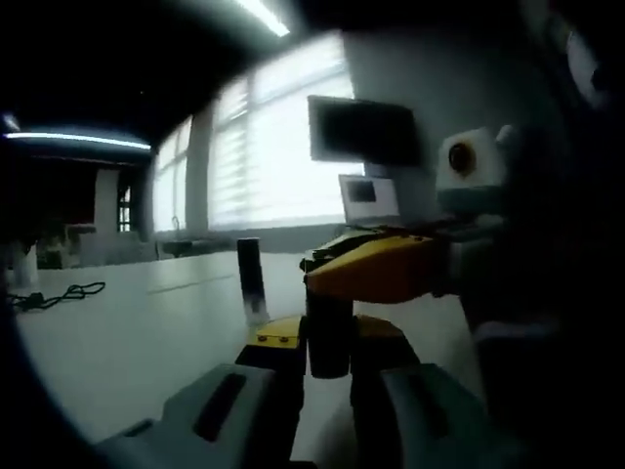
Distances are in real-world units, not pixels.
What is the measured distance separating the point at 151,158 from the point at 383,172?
4.391m

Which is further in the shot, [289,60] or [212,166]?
[212,166]

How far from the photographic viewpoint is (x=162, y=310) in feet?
0.926

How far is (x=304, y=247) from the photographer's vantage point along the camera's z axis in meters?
1.481

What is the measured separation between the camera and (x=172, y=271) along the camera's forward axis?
61.2 cm

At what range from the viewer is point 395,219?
1.088m

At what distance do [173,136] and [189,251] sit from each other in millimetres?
2224

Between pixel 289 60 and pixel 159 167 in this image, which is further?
pixel 159 167

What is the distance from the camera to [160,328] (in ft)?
0.709

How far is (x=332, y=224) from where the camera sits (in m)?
1.374

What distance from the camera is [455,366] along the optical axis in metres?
0.131

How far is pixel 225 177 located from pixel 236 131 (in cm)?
49.0

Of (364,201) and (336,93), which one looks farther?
(336,93)

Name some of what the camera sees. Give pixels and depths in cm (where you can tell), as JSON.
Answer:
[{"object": "upright dark cap", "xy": [251, 278], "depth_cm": 25.7}, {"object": "white counter", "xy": [127, 342]}]

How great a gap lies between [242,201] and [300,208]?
63.9 cm

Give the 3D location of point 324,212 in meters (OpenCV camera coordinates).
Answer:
(0.040, -0.098, 1.407)

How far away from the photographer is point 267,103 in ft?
5.407

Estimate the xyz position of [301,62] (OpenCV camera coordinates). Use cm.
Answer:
(-16.2, -152.1, 146.4)
